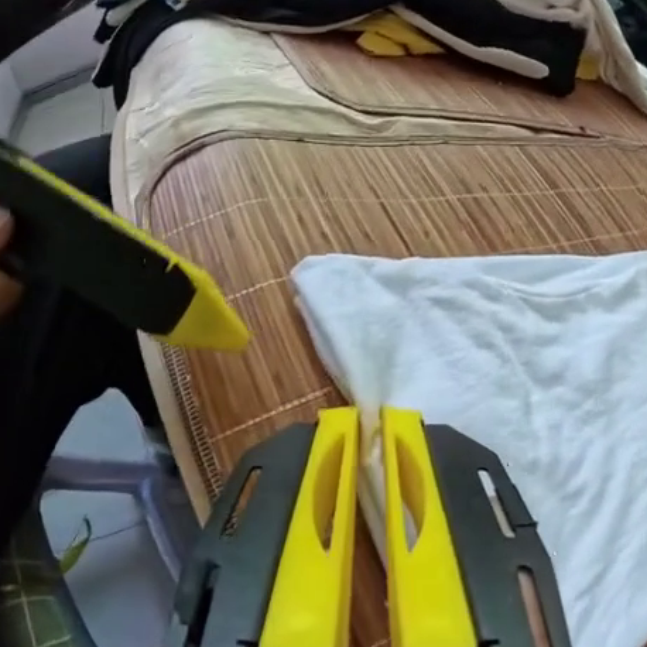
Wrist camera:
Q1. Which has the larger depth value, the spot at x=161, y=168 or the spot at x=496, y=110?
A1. the spot at x=496, y=110

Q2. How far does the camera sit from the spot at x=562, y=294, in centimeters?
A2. 26.1 cm

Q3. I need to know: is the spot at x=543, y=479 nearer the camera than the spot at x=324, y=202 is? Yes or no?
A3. yes

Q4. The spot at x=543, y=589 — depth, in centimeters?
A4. 5.4 cm

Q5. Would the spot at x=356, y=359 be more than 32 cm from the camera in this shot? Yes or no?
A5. no

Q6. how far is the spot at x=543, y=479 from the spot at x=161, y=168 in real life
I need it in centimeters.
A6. 33.0 cm

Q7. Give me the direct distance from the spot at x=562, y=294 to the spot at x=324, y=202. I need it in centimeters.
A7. 18.5 cm

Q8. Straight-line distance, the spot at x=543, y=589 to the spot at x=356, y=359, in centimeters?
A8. 15.3 cm

